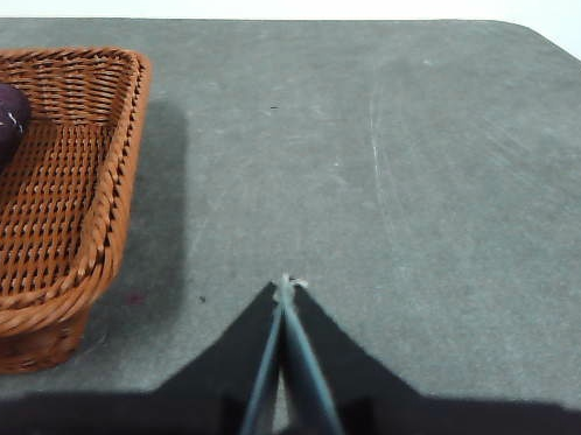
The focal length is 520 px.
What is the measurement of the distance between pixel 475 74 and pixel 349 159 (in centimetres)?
24.8

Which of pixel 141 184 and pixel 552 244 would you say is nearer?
pixel 552 244

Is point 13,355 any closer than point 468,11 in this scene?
Yes

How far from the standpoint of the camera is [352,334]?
27.9 cm

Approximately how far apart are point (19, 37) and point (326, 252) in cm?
49.4

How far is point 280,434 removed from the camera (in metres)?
0.086

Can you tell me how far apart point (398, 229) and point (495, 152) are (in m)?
0.145

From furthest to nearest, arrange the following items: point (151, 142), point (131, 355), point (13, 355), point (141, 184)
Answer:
point (151, 142) > point (141, 184) > point (131, 355) > point (13, 355)

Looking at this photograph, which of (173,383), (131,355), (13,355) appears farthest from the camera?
(131,355)

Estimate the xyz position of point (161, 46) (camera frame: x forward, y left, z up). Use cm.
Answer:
(60.8, 15.1, 20.1)

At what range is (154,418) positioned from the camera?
0.056 metres

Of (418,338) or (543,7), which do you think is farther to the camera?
(543,7)

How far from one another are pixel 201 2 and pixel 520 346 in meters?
0.582

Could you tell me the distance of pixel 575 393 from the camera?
256 mm

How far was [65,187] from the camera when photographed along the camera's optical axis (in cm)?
35.6

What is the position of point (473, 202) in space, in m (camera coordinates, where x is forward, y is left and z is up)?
(0.378, -0.131, 0.011)

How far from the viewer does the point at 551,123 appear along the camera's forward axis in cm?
48.3

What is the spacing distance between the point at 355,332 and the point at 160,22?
0.548 metres

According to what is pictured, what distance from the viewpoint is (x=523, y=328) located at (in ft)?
0.941

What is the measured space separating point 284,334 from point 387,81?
0.478 metres

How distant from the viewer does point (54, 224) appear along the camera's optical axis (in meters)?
0.324

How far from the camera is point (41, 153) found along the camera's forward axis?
388 millimetres

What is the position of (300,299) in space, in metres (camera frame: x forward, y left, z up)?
(0.118, -0.002, -0.018)
